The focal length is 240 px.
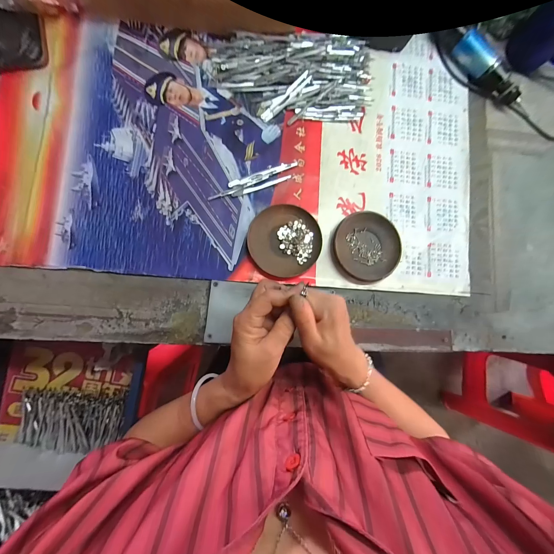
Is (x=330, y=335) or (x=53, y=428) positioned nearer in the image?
(x=330, y=335)

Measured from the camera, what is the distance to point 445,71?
0.463 metres

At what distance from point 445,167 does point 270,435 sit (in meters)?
0.520

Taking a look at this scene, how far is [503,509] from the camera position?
172 millimetres

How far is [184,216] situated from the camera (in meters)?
0.385

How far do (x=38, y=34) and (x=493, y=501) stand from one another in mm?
789

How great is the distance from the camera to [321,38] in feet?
1.307

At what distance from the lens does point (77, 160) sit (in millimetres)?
374

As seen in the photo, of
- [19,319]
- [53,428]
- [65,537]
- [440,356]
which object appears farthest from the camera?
[440,356]

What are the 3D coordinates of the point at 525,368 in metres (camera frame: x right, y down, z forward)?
(1.062, 0.392, 1.040)

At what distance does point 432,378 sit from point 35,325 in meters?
1.263

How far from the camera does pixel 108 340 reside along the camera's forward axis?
359 mm

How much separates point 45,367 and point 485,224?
2.955 feet

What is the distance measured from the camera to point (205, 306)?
377 millimetres

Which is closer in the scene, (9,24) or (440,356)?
(9,24)

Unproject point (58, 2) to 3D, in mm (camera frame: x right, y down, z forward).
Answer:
(-328, -412, 365)

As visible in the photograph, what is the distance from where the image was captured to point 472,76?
45.3cm

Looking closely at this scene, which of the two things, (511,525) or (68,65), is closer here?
(511,525)

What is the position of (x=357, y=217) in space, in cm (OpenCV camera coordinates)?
(13.4, -9.8, 40.3)

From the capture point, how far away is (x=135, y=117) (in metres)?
0.390

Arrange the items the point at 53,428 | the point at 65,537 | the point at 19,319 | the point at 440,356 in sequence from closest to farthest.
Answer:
the point at 65,537
the point at 19,319
the point at 53,428
the point at 440,356

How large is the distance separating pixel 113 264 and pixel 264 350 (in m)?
0.279

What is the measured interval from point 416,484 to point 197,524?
0.167 metres
